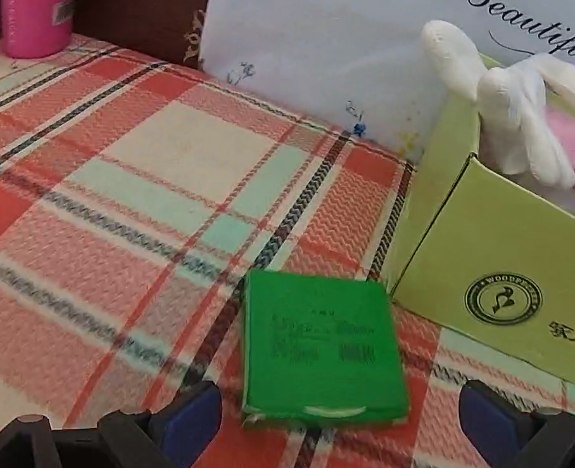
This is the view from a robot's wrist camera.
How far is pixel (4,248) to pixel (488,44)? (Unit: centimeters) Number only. 30.5
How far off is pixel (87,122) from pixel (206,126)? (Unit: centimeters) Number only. 7.6
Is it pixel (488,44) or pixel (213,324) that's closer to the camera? pixel (213,324)
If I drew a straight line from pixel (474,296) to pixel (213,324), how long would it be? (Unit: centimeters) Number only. 11.6
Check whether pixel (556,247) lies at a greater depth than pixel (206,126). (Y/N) N
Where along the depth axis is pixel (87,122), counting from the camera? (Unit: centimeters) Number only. 26.7
